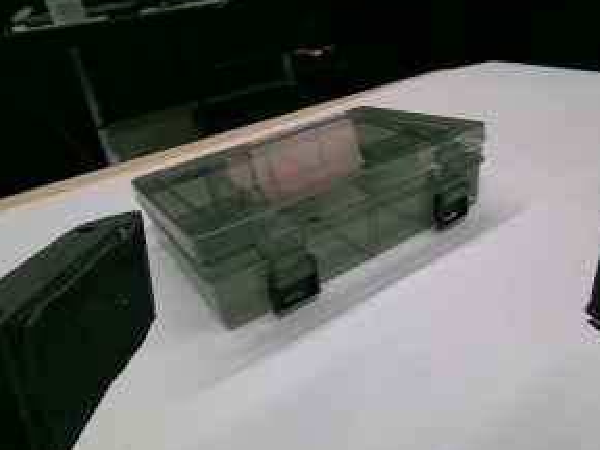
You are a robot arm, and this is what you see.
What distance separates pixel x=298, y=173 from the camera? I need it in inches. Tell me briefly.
From the viewpoint of this photo, pixel x=298, y=173 is 11.9 in away.

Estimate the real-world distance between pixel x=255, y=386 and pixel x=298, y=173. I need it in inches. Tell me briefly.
Measured point to point, pixel x=255, y=386 and pixel x=298, y=173 are 5.9 in apart.

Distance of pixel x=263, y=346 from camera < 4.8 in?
no

